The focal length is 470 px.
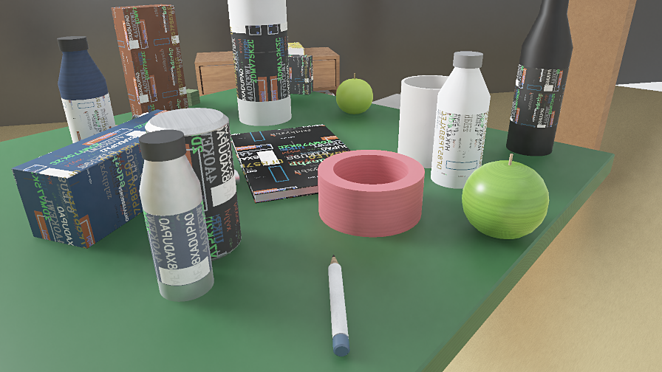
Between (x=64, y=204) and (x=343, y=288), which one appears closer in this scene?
(x=343, y=288)

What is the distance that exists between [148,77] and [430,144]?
481mm

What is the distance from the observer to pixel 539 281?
1.673 metres

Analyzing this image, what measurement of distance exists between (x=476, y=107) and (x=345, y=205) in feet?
0.606

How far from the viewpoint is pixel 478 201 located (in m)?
0.413

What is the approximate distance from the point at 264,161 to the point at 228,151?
0.202 meters

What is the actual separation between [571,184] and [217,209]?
0.406m

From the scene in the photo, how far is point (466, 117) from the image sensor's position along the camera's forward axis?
500mm

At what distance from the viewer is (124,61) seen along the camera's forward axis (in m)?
0.762

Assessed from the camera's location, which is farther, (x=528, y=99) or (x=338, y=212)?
(x=528, y=99)

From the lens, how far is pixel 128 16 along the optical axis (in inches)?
28.30

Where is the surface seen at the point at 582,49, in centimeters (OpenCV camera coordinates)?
(113.0, -61.6, 210.0)

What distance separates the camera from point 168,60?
78.5cm

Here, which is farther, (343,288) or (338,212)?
(338,212)

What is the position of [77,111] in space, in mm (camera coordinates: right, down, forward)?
(-294, -86, 542)

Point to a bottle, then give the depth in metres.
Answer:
[174, 217], 0.329 metres

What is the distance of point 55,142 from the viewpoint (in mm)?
694

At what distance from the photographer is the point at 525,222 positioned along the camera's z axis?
0.402 metres

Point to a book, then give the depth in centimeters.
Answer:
(284, 160), 59.1 centimeters

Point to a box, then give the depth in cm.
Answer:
(151, 57), 76.3 cm
